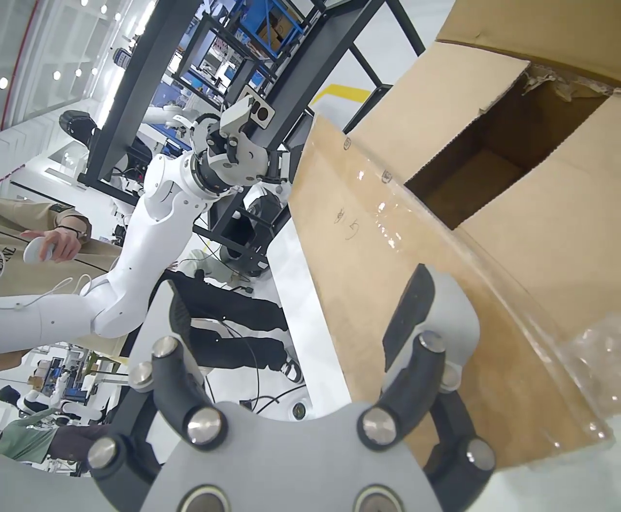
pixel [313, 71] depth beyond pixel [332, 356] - 7.8 in
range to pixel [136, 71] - 18.4 in
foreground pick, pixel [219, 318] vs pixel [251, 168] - pixel [251, 168]
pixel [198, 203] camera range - 14.8 in
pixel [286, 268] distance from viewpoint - 21.8 in
